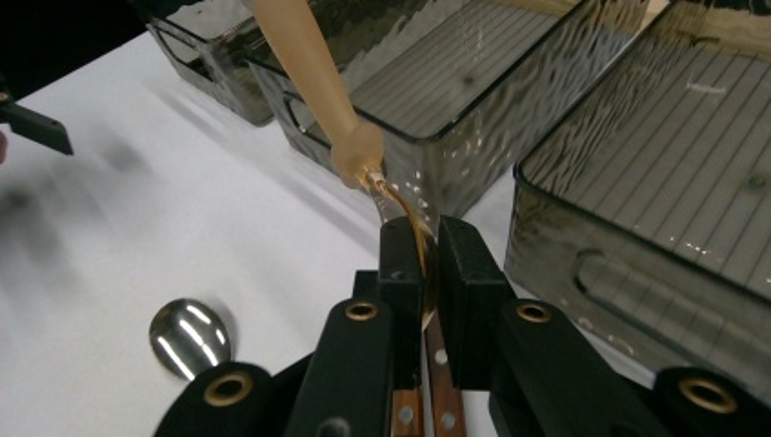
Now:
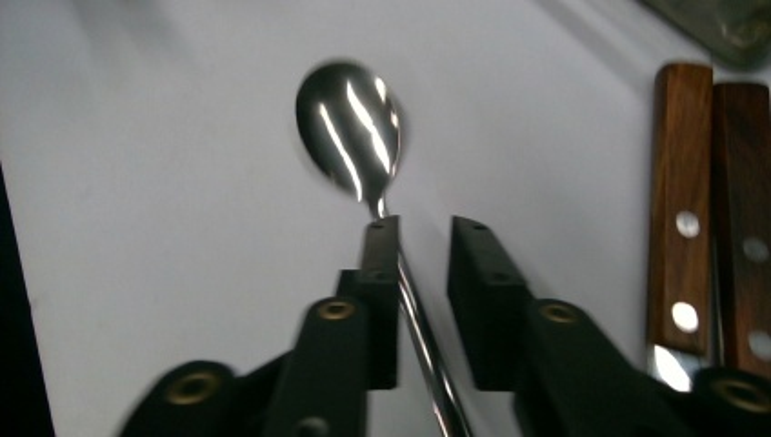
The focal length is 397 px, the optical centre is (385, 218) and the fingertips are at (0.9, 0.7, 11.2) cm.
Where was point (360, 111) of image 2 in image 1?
[192, 333]
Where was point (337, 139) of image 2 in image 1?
[175, 357]
